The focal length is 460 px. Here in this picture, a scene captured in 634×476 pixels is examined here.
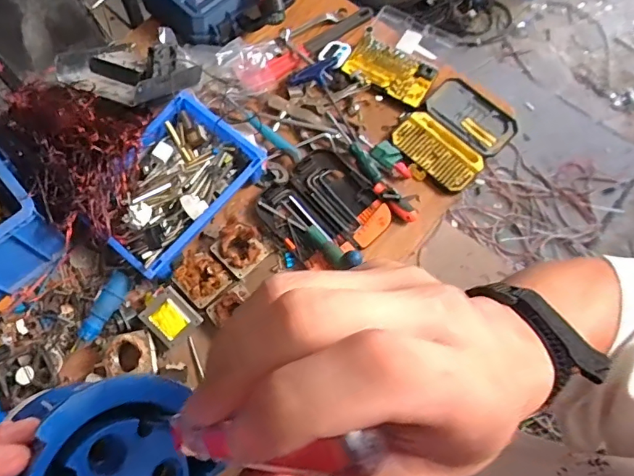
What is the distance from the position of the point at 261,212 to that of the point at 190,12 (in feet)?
1.51

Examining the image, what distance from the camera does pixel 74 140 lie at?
0.74 meters

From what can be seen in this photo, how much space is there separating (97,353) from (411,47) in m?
0.95

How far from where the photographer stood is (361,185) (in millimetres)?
960

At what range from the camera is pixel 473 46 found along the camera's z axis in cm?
222.1

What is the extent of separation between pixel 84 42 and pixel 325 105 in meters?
0.85

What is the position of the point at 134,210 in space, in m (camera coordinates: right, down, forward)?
(-0.327, -0.049, 0.800)

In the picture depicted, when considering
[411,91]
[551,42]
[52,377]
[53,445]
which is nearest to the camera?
[53,445]

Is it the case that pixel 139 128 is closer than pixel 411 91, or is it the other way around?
pixel 139 128

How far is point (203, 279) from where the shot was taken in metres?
0.82

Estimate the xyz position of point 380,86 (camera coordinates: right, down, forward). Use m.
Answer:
(0.137, -0.341, 1.058)

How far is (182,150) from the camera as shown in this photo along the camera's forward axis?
2.855ft

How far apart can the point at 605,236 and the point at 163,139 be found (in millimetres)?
1734

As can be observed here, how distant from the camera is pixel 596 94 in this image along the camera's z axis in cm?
242.8

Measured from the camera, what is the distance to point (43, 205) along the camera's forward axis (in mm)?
709

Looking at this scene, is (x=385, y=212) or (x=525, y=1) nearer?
(x=385, y=212)

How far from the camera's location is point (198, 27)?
0.96 m

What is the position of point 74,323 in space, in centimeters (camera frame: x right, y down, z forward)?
(-45.0, 15.7, 81.9)

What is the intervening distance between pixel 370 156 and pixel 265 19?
0.37 meters

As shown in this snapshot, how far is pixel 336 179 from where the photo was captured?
3.185 feet

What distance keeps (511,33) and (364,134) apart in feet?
6.03

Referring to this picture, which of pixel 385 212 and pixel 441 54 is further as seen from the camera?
pixel 441 54

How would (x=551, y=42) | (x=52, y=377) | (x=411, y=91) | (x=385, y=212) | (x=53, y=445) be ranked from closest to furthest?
(x=53, y=445) < (x=52, y=377) < (x=385, y=212) < (x=411, y=91) < (x=551, y=42)
